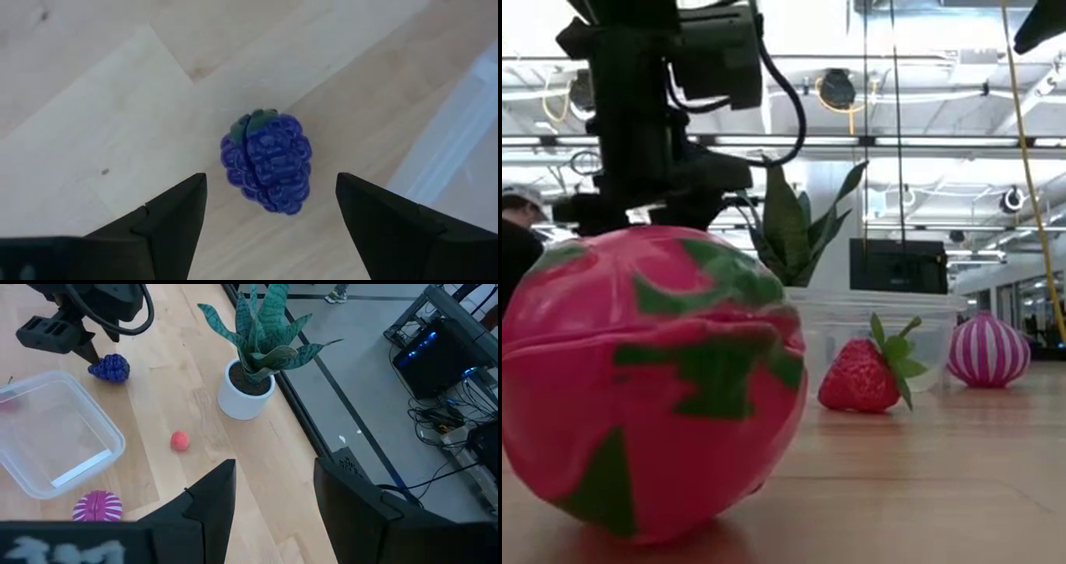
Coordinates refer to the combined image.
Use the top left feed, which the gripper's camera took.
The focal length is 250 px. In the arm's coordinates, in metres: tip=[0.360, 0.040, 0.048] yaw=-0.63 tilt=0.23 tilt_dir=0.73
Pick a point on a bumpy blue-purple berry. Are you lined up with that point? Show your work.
Bumpy blue-purple berry: at (267, 161)
Going straight down, the gripper lands at: (270, 178)
Offset right in the picture ≈ -0.002 m
Offset up in the picture ≈ 0.007 m
Picture right, in the arm's axes = (cos(yaw), sin(yaw)) = (cos(-0.63), sin(-0.63)) = (0.808, -0.589)
Picture up, in the arm's axes = (-sin(yaw), cos(yaw)) = (0.589, 0.808)
Move = offset right × picture right + offset up × picture up = -0.002 × (0.808, -0.589) + 0.007 × (0.589, 0.808) = (0.003, 0.007) m
Goal = tip + move = (0.360, 0.040) + (0.003, 0.007) = (0.363, 0.047) m
Distance to move = √(0.003² + 0.007²) = 0.008 m
Lined up (within 0.02 m)? 0.008 < 0.02, so yes
